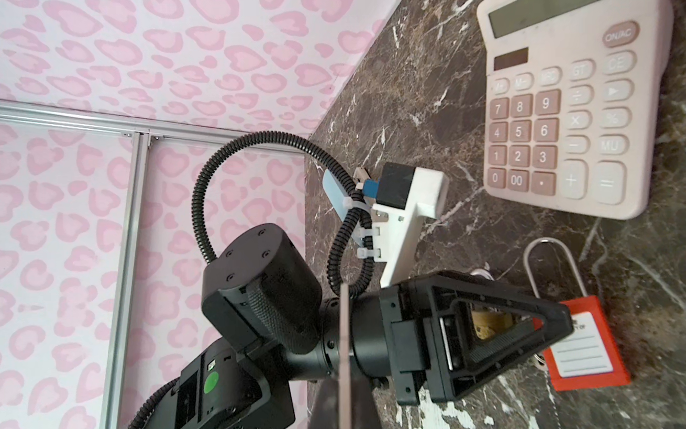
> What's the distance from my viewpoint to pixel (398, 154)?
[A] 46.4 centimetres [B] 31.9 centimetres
A
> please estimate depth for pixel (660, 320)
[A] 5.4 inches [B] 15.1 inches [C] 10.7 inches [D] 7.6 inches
D
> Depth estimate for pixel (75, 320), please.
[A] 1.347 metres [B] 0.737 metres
B
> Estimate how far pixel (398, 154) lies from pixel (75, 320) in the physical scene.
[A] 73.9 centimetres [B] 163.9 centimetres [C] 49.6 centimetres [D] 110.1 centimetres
A
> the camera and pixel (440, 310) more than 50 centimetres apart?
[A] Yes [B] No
B
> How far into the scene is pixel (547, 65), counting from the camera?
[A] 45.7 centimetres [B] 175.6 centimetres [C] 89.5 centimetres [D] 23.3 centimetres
D
